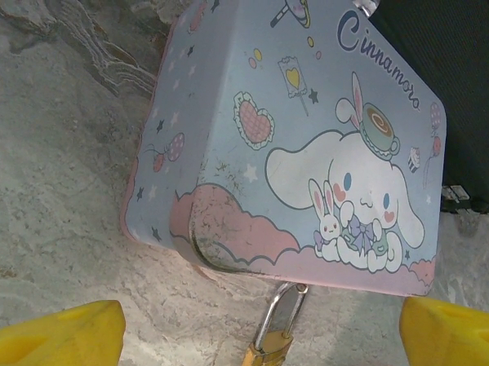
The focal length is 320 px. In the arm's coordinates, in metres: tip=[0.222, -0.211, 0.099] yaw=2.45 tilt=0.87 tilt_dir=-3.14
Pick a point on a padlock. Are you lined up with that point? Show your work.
Padlock: at (266, 352)
Spot straight below the gripper: (143, 276)
Offset right in the image ≈ 0.062 m
Offset up in the image ≈ -0.047 m
Image right, in the arm's axes = (cos(yaw), sin(yaw)) = (cos(2.45), sin(2.45)) = (-0.770, 0.638)
Image up, in the arm's axes = (-sin(yaw), cos(yaw)) = (-0.638, -0.770)
Move = offset right · image right + offset up · image up = 0.062 · (-0.770, 0.638) + (-0.047) · (-0.638, -0.770) = (-0.018, 0.076) m
Target = tip + move = (0.222, -0.211) + (-0.018, 0.076) = (0.204, -0.135) m
Distance to move = √((-0.018)² + 0.076²) = 0.078 m
Lined up (within 0.02 m)? 0.078 ≥ 0.02, so no
